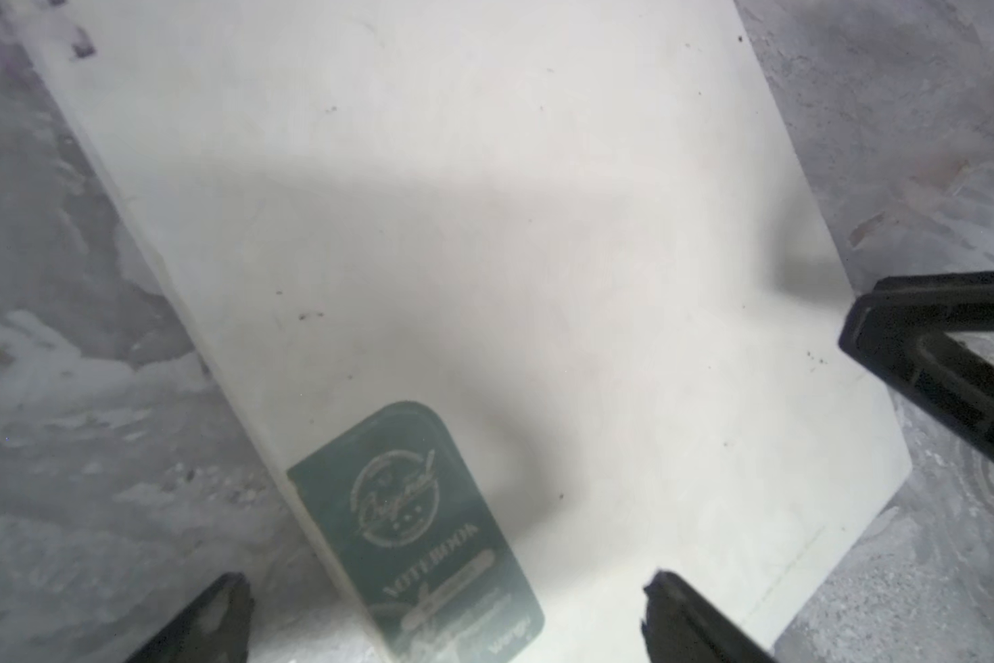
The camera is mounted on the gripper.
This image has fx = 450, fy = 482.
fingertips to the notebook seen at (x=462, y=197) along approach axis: 0.054m
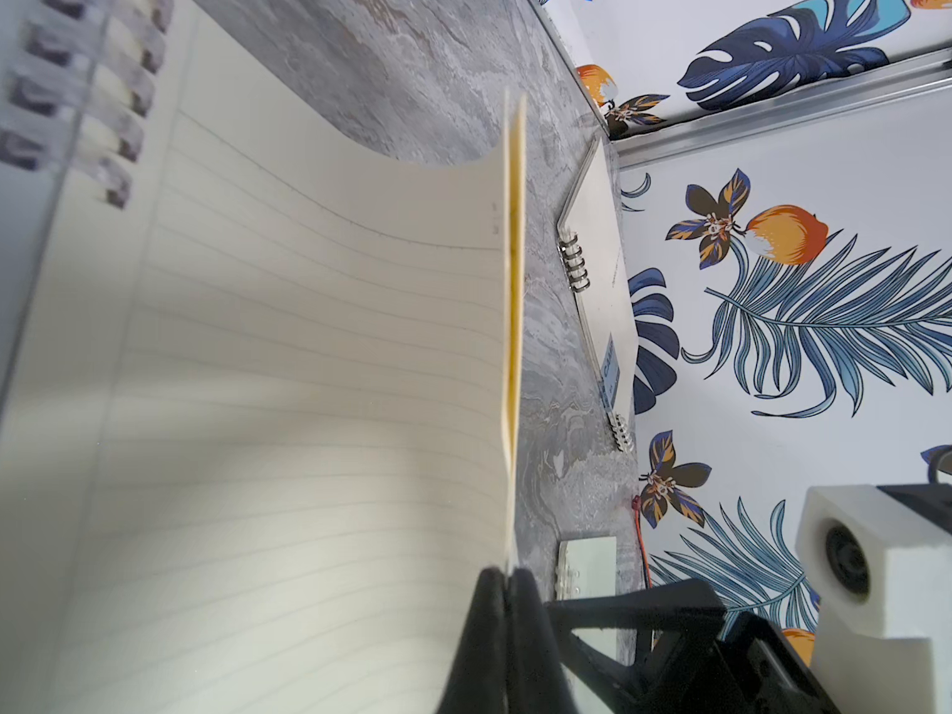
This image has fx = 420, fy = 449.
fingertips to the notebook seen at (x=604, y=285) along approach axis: 0.346m
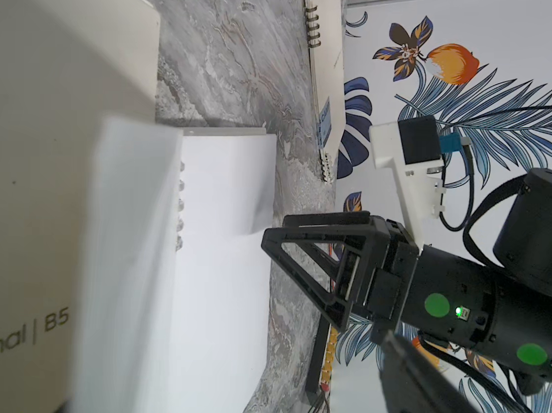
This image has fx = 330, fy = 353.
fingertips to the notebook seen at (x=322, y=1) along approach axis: 0.404m
